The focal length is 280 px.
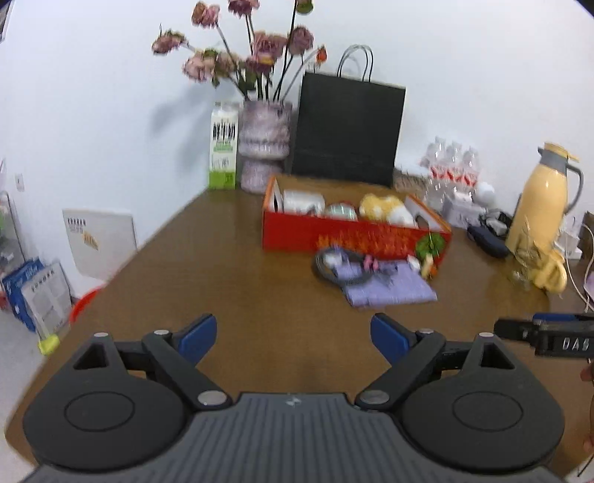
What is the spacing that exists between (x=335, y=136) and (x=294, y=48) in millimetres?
235

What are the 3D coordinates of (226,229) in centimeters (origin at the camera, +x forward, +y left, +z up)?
(49.7, 12.5, 3.5)

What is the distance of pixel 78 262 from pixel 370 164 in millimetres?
1284

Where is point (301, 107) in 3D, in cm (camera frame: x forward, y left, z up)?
(59.7, -1.6, 33.4)

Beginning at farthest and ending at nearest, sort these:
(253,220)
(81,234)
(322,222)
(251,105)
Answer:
(81,234)
(251,105)
(253,220)
(322,222)

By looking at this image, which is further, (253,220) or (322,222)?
(253,220)

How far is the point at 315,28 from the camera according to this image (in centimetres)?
57.4

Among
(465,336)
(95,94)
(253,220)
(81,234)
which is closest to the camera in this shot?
(465,336)

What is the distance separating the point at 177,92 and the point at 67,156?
0.57 meters

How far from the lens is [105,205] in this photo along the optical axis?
0.87 m

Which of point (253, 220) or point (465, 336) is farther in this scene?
point (253, 220)

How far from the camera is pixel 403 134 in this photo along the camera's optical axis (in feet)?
2.29

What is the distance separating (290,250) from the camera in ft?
1.45

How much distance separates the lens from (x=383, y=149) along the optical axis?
24.54 inches

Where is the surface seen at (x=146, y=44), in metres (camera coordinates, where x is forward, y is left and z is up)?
(0.601, 0.467, 0.644)

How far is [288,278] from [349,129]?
0.42m

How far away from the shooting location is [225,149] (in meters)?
0.67

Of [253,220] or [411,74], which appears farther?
[411,74]

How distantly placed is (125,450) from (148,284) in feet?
1.11

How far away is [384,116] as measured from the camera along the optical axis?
58.5 cm

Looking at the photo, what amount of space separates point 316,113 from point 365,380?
0.57m

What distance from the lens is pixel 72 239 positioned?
94.6 cm

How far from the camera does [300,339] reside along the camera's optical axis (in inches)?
11.24
